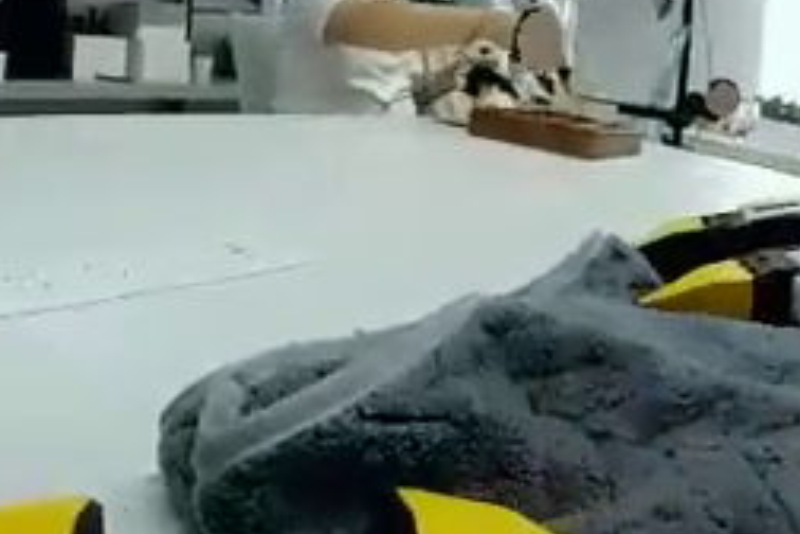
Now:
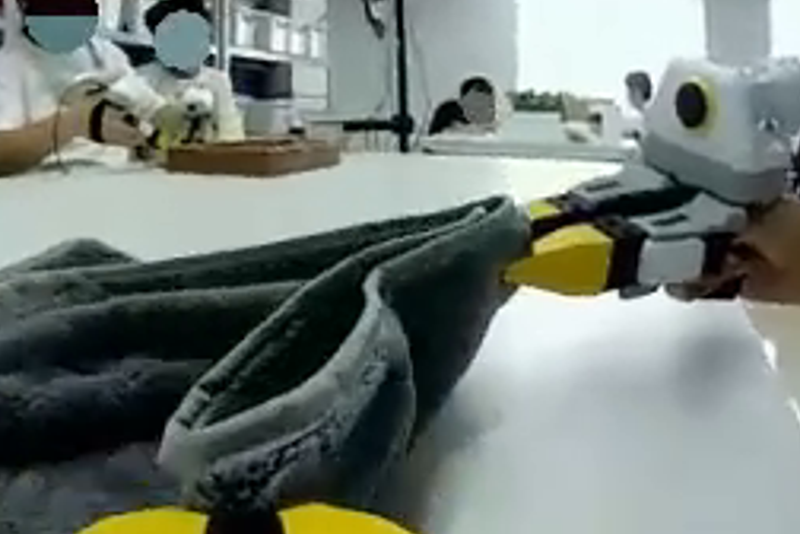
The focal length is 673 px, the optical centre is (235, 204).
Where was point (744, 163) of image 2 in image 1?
moved
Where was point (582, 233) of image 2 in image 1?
moved
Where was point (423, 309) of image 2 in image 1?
moved
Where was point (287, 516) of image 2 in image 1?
on the gripper
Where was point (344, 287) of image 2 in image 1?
moved
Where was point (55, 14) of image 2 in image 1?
out of view
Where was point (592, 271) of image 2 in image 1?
moved
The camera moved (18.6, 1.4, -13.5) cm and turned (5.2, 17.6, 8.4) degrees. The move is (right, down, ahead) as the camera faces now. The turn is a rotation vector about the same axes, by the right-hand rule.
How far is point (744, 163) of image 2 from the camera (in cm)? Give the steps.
In image 1: it moved, so can't triangulate
Estimated depth ~ 26.0 cm
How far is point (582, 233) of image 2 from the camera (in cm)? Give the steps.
In image 1: it moved, so can't triangulate
Estimated depth ~ 28.0 cm
